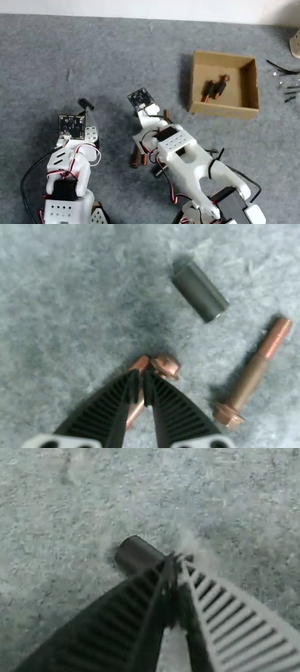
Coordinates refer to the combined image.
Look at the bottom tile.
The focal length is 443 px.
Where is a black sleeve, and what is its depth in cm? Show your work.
Pixel: (138, 553)
Edges: (123, 572), (150, 544)
Apparent size = √((150 - 123)² + (572 - 544)²) = 39 px
Physical size ≈ 1.9 cm
Depth = focal length · physical size / apparent size = 443 · 1.9 / 39 = 21.6 cm
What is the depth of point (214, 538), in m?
0.235
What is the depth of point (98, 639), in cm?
9.2
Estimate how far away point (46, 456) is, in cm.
28.7
